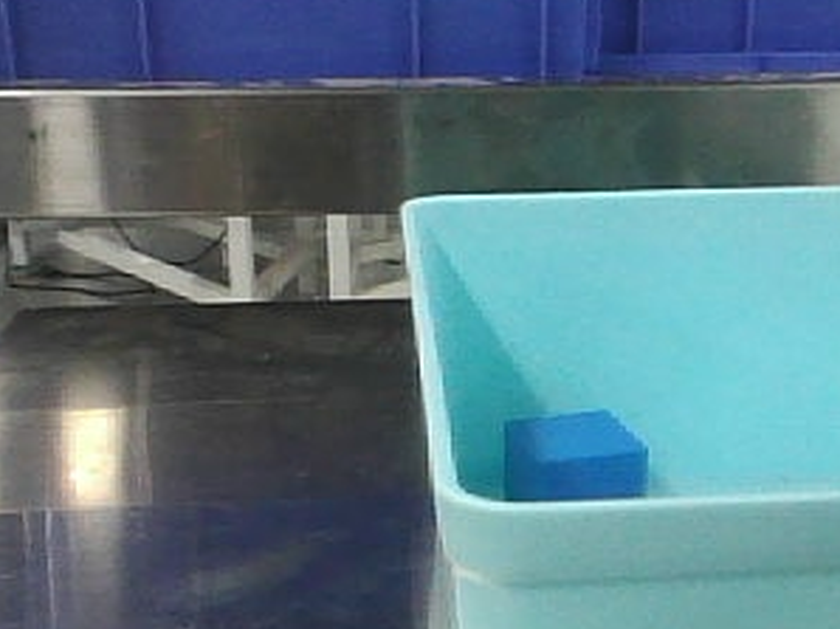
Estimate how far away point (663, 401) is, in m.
0.466
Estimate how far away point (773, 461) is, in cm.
47.5
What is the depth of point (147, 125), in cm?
64.9
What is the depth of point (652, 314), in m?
0.456
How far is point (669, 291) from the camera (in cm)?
45.4
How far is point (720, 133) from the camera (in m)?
0.671
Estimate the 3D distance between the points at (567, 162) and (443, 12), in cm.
12.1
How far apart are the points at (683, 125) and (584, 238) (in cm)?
24.8
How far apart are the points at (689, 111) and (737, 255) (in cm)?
24.2
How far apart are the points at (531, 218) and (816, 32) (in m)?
0.473
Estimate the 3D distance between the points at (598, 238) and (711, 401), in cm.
6.7
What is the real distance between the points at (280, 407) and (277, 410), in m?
0.002
